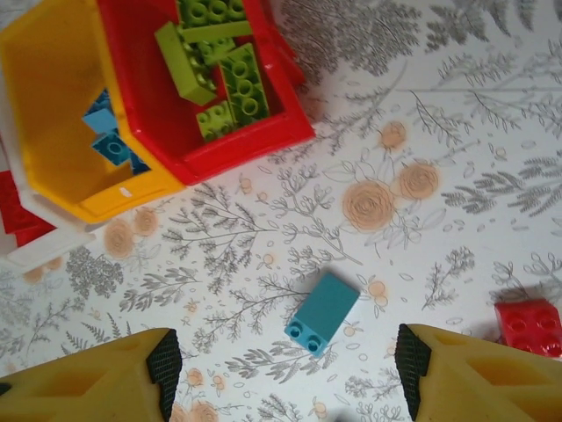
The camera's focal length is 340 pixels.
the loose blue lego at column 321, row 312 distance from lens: 10.1 inches.
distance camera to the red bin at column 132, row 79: 10.0 inches.
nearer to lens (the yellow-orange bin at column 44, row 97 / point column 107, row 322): The yellow-orange bin at column 44, row 97.
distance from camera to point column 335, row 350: 11.1 inches.
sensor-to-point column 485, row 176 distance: 9.4 inches.
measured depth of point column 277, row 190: 11.6 inches.
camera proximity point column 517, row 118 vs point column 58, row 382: Point column 58, row 382.
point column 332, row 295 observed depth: 10.4 inches.
